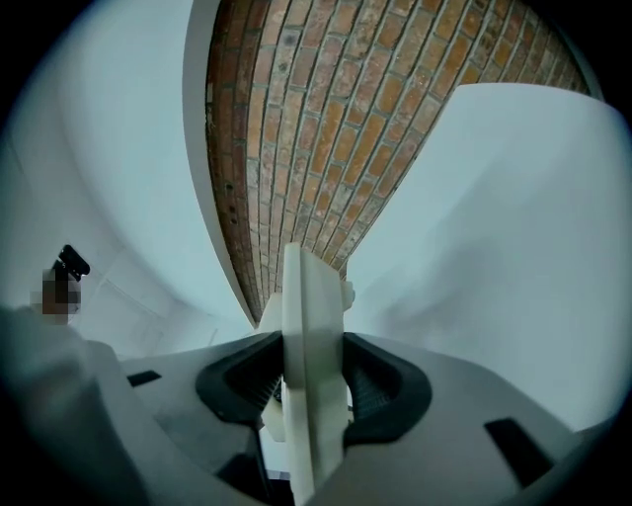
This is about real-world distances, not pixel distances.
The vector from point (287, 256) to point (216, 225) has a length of 72 cm.
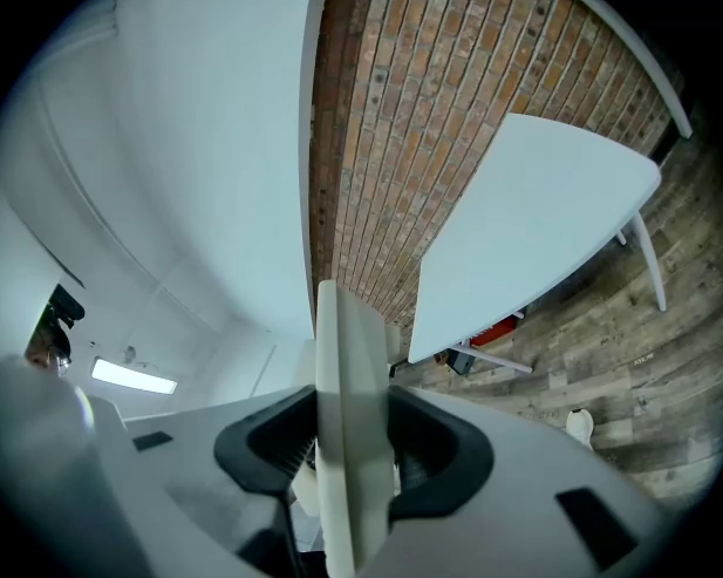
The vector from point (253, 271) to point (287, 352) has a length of 170 cm.
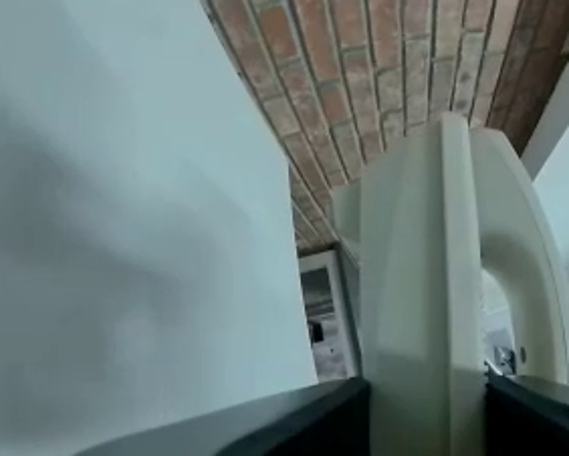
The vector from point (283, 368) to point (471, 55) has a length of 65 cm.
